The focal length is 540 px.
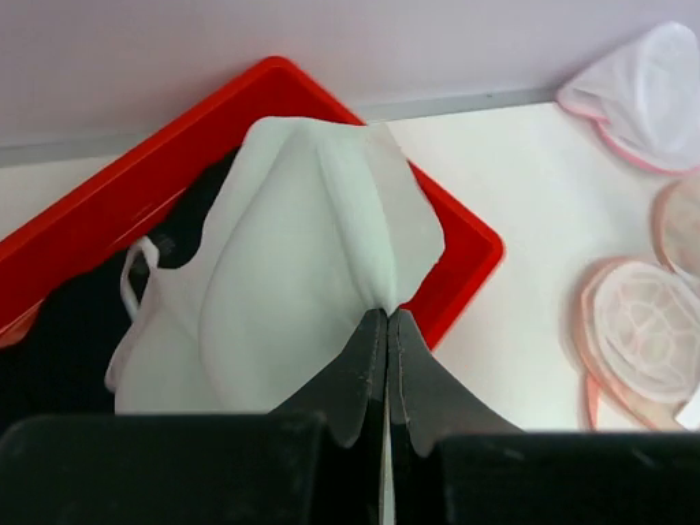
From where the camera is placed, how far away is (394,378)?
0.096 m

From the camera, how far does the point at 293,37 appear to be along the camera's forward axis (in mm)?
481

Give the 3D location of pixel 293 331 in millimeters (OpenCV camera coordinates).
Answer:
(-17, 22, 168)

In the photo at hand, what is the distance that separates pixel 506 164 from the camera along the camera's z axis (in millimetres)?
616

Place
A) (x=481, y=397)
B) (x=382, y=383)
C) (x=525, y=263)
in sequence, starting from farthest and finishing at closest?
(x=525, y=263) > (x=481, y=397) > (x=382, y=383)

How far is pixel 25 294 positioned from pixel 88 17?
0.716 ft

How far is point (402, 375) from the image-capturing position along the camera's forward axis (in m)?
0.097

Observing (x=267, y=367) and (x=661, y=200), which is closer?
(x=267, y=367)

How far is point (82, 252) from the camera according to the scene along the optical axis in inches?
17.82

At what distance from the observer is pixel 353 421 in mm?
75

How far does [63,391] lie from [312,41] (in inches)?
14.13

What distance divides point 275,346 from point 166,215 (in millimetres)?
360

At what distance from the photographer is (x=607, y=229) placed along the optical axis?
606mm

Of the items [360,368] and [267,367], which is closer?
[360,368]

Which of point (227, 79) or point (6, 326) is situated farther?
point (227, 79)

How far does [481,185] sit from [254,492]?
596mm

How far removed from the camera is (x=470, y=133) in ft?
2.047

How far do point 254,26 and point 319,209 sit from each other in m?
0.349

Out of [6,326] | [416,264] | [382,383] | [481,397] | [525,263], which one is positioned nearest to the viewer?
[382,383]

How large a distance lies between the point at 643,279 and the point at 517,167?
0.633 ft

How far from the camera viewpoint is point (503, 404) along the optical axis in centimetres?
50.4

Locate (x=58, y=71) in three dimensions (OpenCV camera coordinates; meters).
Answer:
(-0.238, -0.156, 0.447)

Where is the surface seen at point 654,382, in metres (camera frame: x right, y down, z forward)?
(0.313, 0.123, 0.529)
